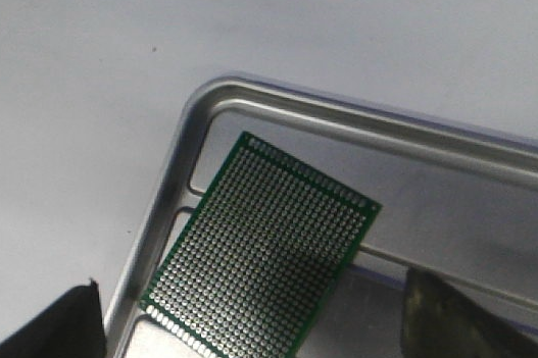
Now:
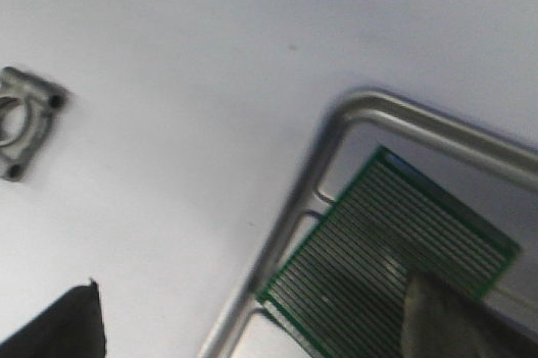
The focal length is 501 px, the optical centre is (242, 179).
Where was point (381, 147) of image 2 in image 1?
[244, 133]
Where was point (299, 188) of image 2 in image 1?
[171, 186]
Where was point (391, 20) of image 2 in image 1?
[239, 12]
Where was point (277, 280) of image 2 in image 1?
[157, 283]
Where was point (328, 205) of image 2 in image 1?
[200, 198]
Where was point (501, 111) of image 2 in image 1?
[347, 82]
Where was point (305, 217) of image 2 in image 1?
[180, 214]
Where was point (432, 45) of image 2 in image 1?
[279, 30]
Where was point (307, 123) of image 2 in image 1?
[173, 122]
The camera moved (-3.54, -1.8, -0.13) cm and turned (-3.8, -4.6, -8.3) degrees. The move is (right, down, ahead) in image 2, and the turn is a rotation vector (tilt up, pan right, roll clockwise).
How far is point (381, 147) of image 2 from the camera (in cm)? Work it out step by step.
Match in image 1: (244, 133)
Lens distortion: small
With the camera's turn undone = (244, 133) rotated by (3.8, 4.6, 8.3) degrees = (294, 103)
Shift in x = 294 - 381 = -87 px
Pixels from centre = 294 - 242 = 52 px
Depth = (focal length * move right - pixels from centre * move ahead) / shift = (501 * (-3.54) - 52 * (-0.13)) / (-87) = (-1773.54 - (-6.76)) / (-87) = -1766.78 / (-87) = 20.3 cm
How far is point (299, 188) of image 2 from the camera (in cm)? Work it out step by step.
Match in image 1: (171, 186)
Lens distortion: small
With the camera's turn undone = (171, 186) rotated by (3.8, 4.6, 8.3) degrees = (214, 146)
Shift in x = 214 - 299 = -85 px
Pixels from centre = 214 - 242 = -28 px
Depth = (focal length * move right - pixels from centre * move ahead) / shift = (501 * (-3.54) - (-28) * (-0.13)) / (-85) = (-1773.54 - 3.64) / (-85) = -1777.18 / (-85) = 20.9 cm
